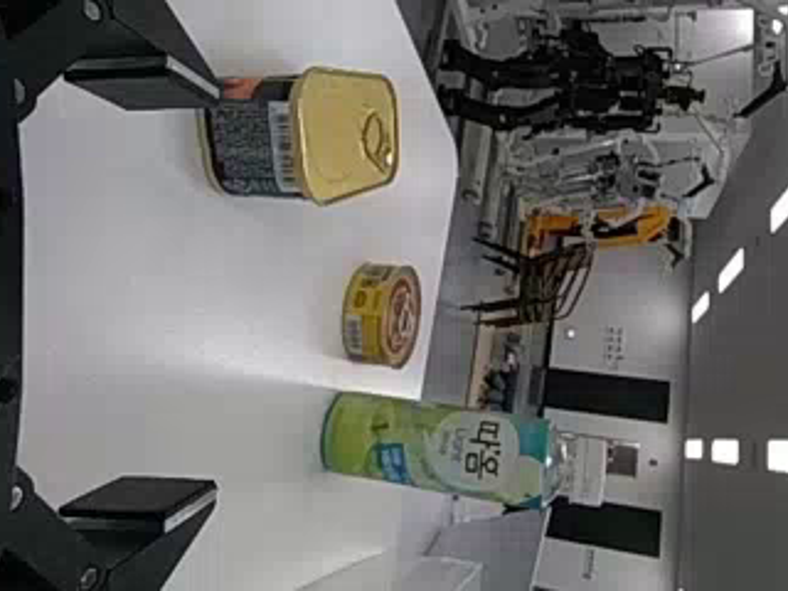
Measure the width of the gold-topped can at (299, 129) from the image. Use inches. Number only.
1.9

